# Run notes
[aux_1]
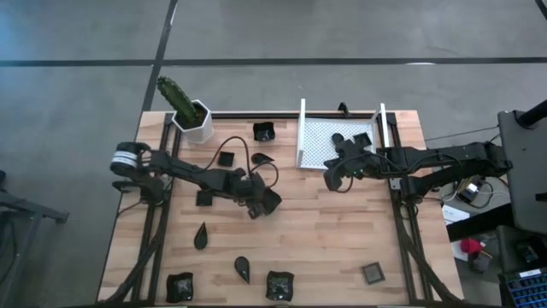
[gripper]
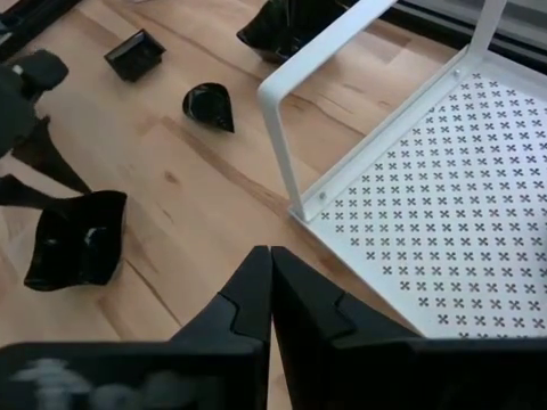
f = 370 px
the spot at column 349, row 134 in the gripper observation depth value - 347 mm
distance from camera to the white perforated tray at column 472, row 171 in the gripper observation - 309 mm
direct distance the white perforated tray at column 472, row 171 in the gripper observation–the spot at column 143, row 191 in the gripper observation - 291 mm
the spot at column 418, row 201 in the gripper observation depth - 305 mm
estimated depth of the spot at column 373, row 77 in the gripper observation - 372 mm
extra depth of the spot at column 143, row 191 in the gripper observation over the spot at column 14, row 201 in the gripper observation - 85 mm
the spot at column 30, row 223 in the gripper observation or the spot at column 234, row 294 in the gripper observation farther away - the spot at column 30, row 223 in the gripper observation
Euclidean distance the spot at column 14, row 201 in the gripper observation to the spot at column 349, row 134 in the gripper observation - 288 mm
